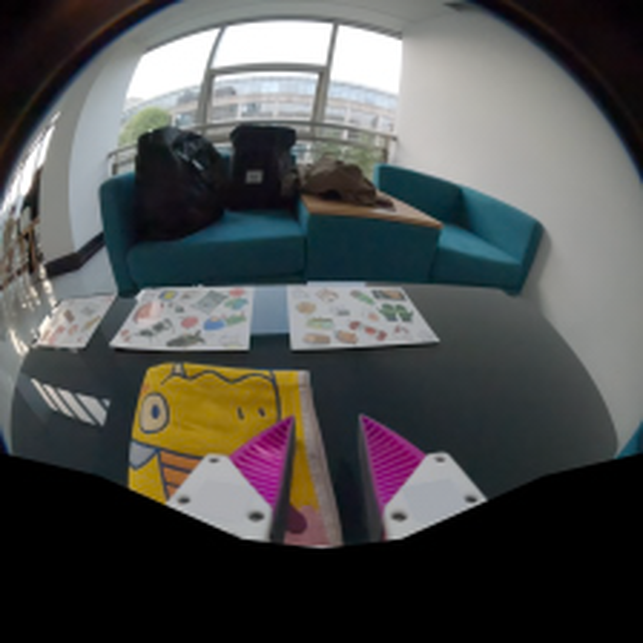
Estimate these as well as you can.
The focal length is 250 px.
[request] Tell me the distance from the camera to the dark table located at <503, 388>.
[reply] About 27.0 centimetres.
[request] Guess how far the teal sofa located at <475, 231> is from the lens.
[reply] About 118.6 centimetres.
[request] Check the photo: how much farther is the surface at <518, 251> than the striped cloth located at <210, 417>?
[reply] About 71.5 centimetres.
